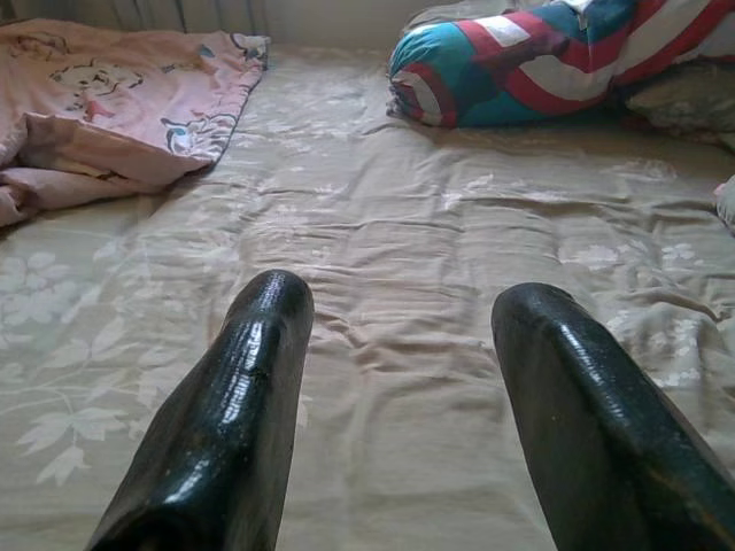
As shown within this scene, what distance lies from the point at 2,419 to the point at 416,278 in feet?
1.373

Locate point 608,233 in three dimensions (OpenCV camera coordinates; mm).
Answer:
(351, -62, 668)

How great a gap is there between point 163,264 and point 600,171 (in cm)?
72.8

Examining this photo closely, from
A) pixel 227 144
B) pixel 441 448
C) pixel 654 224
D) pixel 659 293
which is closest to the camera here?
pixel 441 448

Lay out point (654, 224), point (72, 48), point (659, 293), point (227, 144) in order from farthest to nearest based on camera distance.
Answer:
point (72, 48), point (227, 144), point (654, 224), point (659, 293)

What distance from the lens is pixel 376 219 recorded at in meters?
0.662

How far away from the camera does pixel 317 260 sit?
58.1cm

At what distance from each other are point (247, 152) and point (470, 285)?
0.471 m

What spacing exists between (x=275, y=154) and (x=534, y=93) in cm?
50.1

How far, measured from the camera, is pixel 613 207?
718 millimetres

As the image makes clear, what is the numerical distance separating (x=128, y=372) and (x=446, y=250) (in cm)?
39.6

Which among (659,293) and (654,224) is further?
(654,224)

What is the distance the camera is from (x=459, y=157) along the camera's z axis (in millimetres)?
829

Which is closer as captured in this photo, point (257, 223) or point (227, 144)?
point (257, 223)

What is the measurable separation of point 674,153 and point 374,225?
2.113 ft

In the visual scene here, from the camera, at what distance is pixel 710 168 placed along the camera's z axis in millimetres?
832

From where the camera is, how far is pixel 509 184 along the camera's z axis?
2.509ft

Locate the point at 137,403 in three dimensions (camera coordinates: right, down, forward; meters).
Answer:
(-0.199, 0.110, 0.397)

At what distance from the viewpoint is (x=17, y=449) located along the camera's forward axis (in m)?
0.358

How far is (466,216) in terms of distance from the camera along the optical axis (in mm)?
685

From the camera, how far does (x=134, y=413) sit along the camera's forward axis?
15.31 inches

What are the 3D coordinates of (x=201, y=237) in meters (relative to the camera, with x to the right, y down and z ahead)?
(-0.217, -0.051, 0.601)

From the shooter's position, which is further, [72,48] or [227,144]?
[72,48]
